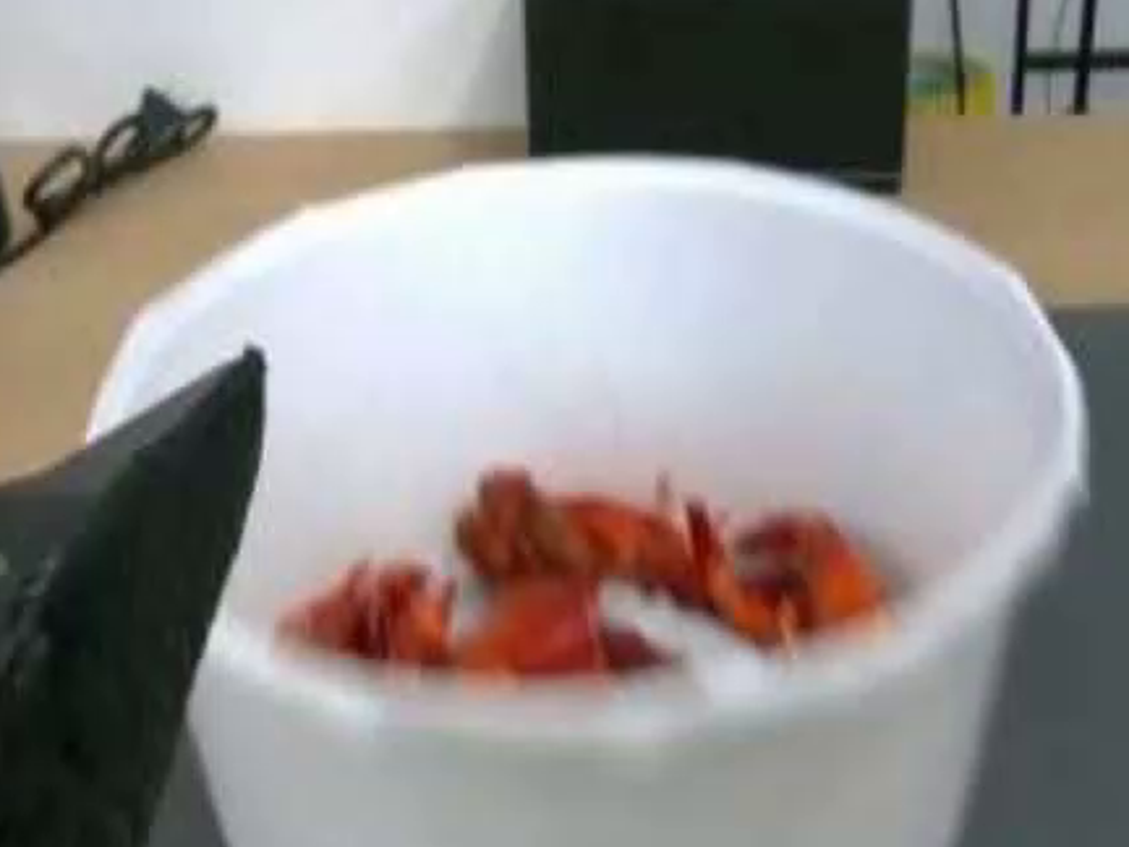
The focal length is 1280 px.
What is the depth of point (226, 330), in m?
0.339
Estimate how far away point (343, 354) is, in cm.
37.3
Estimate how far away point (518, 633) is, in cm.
33.4
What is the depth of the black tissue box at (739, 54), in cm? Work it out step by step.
Real size ≈ 19.8 cm
Edge pixels: (525, 44), (909, 62)
Size in the image = √((909 - 525)² + (62 - 44)²) = 384 px
Depth = focal length × real size / size in the image = 1280 × 19.8 / 384 = 66.0 cm
